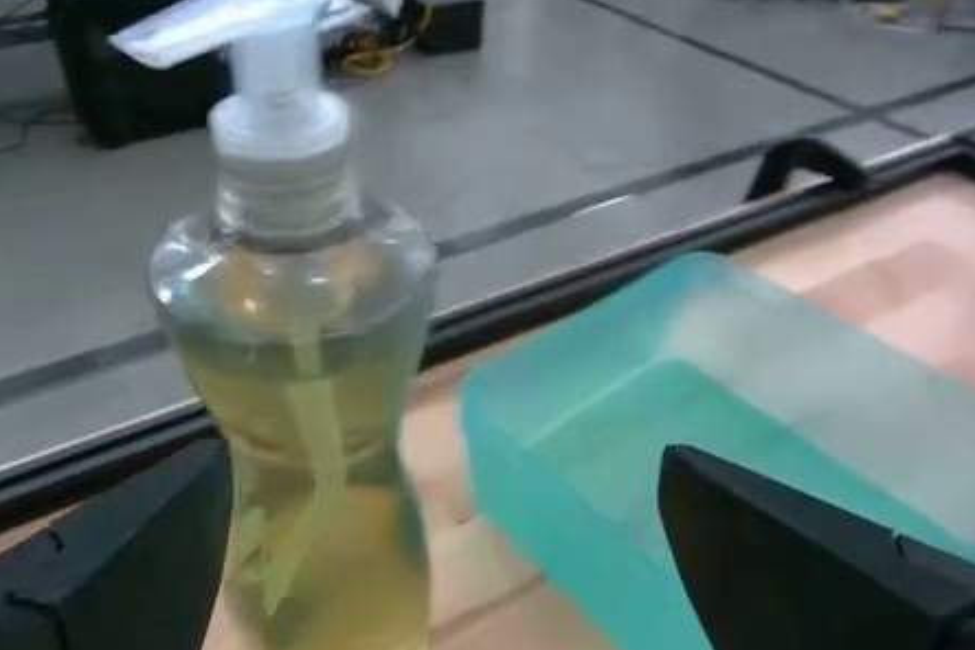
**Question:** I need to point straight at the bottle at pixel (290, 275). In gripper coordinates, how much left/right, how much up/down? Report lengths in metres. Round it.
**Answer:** left by 0.03 / up by 0.02

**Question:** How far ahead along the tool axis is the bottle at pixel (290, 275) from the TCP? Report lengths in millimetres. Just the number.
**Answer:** 37

